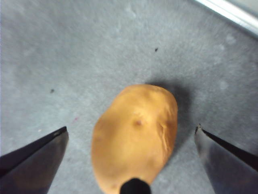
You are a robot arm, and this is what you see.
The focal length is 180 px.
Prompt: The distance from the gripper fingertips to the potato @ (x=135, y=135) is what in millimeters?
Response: Roughly 10 mm

